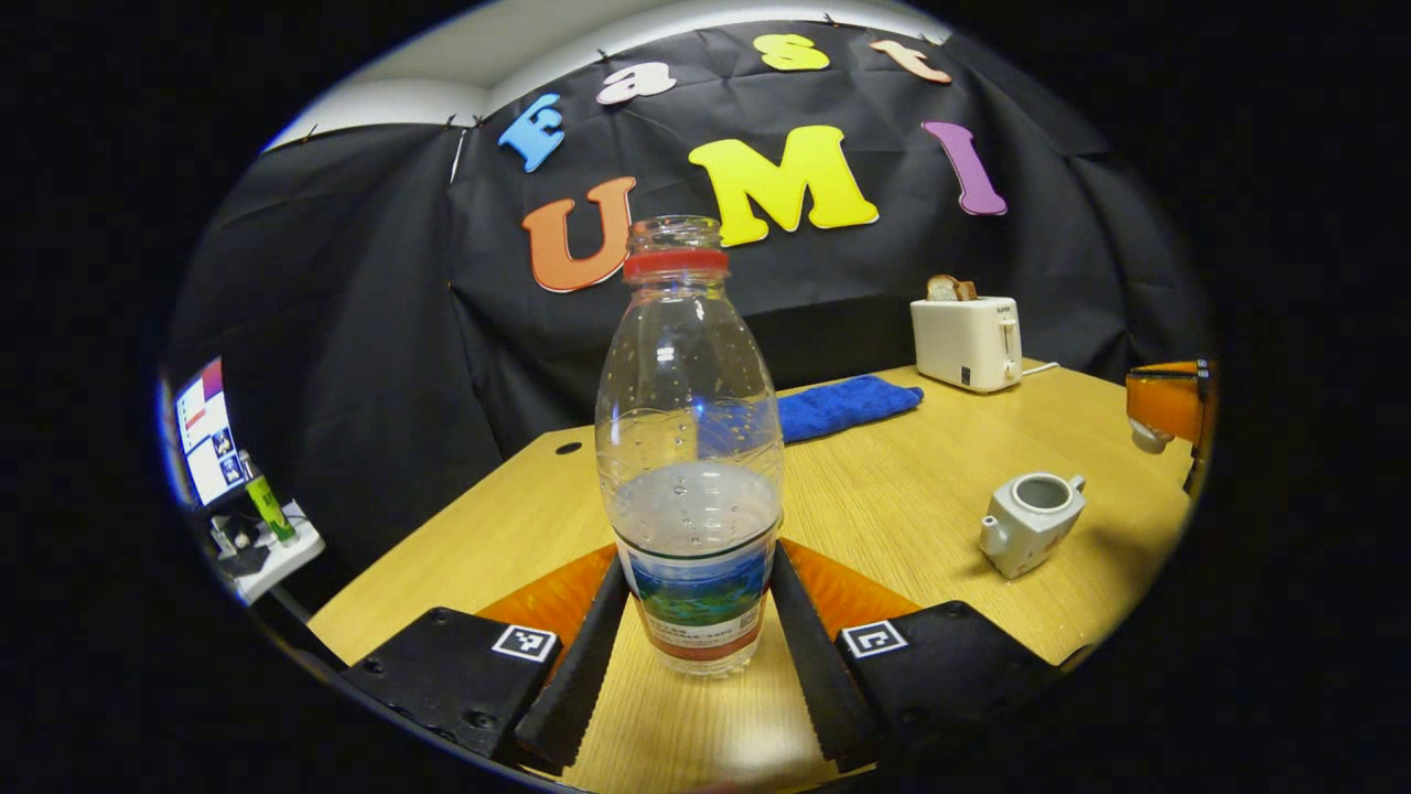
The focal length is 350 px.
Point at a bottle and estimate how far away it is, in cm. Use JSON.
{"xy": [688, 439], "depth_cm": 9.2}
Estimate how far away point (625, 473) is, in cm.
9.7
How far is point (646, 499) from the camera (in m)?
0.095
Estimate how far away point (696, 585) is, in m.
0.096
